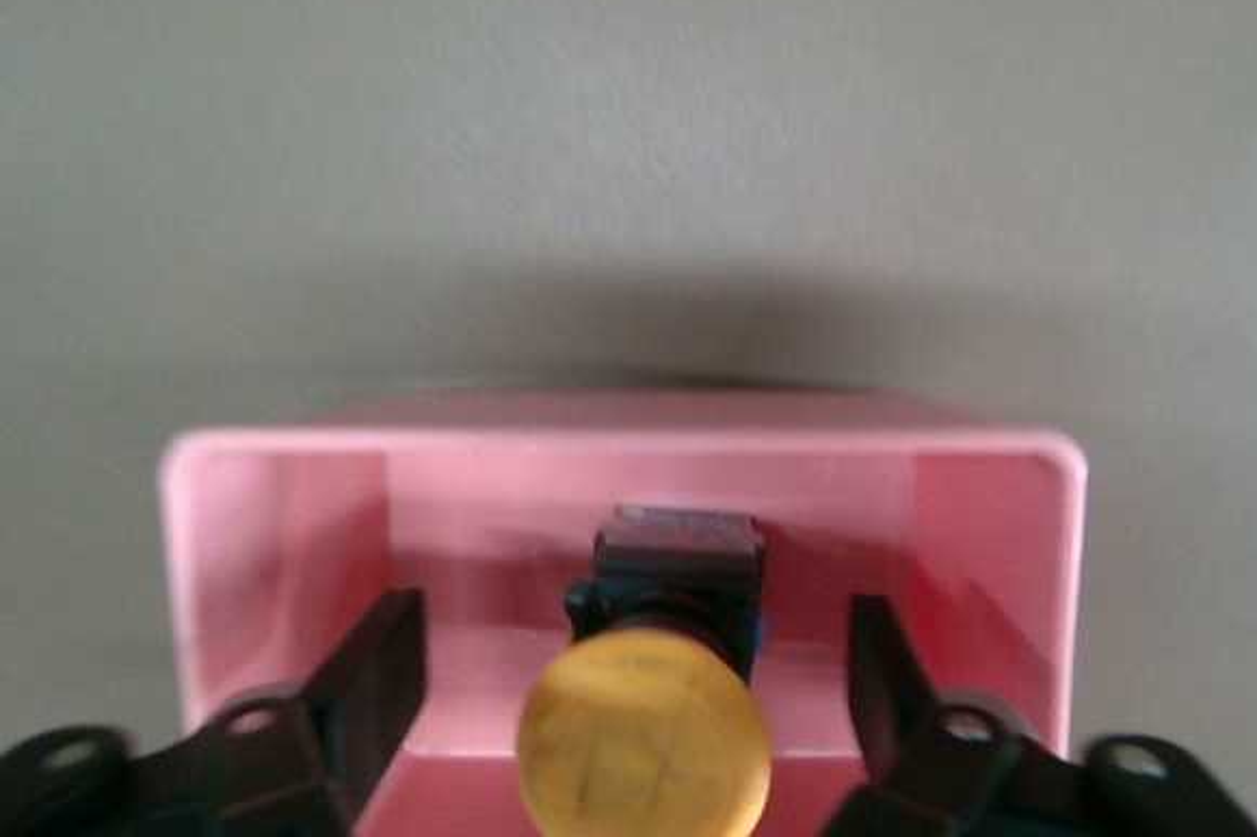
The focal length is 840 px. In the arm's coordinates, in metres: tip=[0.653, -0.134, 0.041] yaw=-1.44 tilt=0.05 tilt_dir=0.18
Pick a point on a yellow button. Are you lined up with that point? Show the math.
Yellow button: at (643, 740)
Going straight down, the gripper lands at: (642, 625)
Offset right in the image ≈ 0.003 m
Offset up in the image ≈ 0.000 m
Image right, in the arm's axes = (cos(yaw), sin(yaw)) = (cos(-1.44), sin(-1.44)) = (0.130, -0.991)
Image up, in the arm's axes = (-sin(yaw), cos(yaw)) = (0.991, 0.130)
Move = offset right × image right + offset up × image up = 0.003 × (0.130, -0.991) + 0.000 × (0.991, 0.130) = (0.000, -0.003) m
Target = tip + move = (0.653, -0.134) + (0.000, -0.003) = (0.653, -0.137) m
Distance to move = √(0.000² + (-0.003)²) = 0.003 m
Lined up (within 0.02 m)? 0.003 < 0.02, so yes
